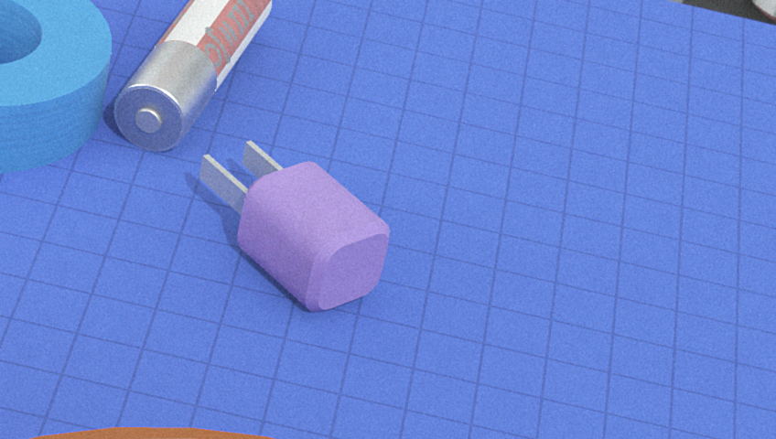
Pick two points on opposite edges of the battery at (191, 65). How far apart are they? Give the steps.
Actual size ≈ 1.8 cm
Edge pixels: (159, 42), (219, 84)
Apparent size = sqrt((219 - 159)^2 + (84 - 42)^2) = 73 px
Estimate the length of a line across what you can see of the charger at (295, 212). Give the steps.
Actual size ≈ 2.5 cm
Edge pixels: (254, 259), (329, 175)
Apparent size = sqrt((329 - 254)^2 + (259 - 175)^2) = 113 px
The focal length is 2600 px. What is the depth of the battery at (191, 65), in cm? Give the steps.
Depth = focal length * actual size / apparent size = 2600 * 1.8 / 73 = 64.1 cm
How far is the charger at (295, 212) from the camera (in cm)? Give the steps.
Depth = focal length * actual size / apparent size = 2600 * 2.5 / 113 = 57.5 cm
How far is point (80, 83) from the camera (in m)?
0.603
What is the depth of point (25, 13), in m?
0.625
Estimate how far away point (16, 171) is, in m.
0.603
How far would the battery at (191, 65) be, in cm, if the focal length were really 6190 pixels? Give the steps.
Depth = focal length * actual size / apparent size = 6190 * 1.8 / 73 = 152.6 cm
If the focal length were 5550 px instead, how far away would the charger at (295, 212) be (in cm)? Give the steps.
Depth = focal length * actual size / apparent size = 5550 * 2.5 / 113 = 122.8 cm
